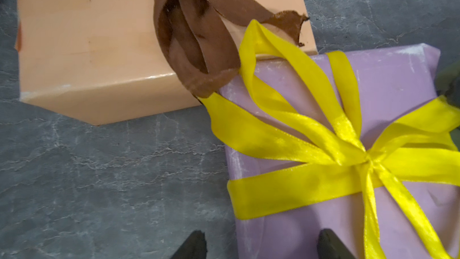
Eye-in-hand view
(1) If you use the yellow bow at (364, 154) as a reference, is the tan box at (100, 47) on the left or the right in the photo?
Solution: left
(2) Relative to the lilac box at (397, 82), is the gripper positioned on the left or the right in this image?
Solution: left
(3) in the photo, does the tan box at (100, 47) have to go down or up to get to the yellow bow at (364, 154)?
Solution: down
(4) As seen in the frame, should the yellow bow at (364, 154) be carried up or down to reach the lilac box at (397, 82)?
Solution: up
